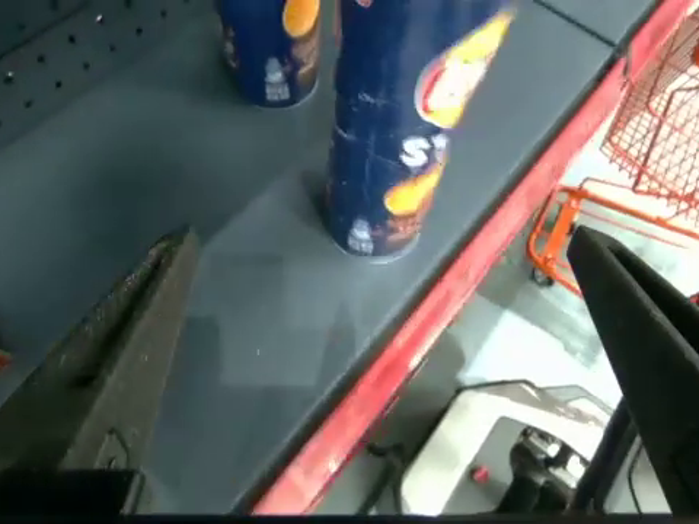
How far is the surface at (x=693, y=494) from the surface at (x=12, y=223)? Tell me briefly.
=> Approximately 35.1 cm.
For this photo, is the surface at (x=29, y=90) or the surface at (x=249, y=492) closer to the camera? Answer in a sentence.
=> It's the surface at (x=249, y=492).
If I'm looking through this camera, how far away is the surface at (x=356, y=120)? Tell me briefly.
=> Estimated at 19.1 cm.
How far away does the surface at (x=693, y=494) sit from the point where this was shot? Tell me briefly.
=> Roughly 7.9 cm.
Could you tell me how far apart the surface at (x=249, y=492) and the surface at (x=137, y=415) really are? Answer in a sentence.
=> They're about 18.9 cm apart.
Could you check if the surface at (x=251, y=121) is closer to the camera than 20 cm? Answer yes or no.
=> no
